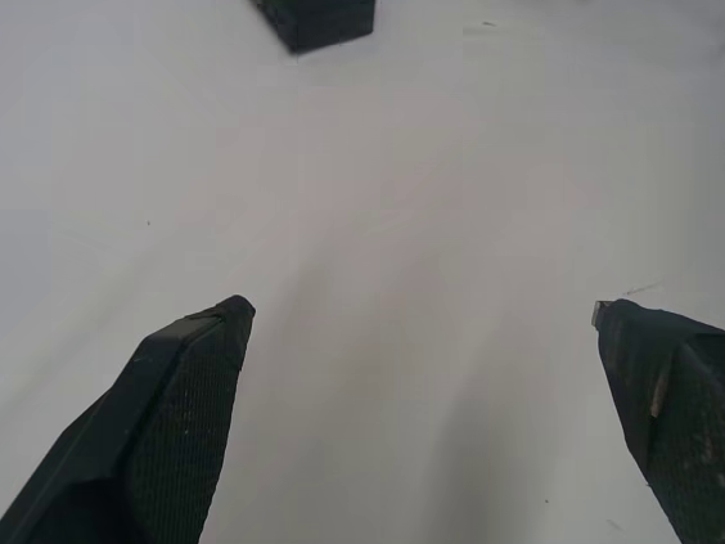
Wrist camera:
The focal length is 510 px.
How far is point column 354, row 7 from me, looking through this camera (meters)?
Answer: About 0.226 meters from the camera.
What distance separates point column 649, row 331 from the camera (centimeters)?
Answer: Around 7.8 centimeters.
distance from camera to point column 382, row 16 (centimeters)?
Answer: 24.7 centimeters, roughly.
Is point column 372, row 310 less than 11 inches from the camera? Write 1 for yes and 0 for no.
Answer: 1
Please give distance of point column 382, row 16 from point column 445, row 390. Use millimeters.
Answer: It's about 187 millimeters.
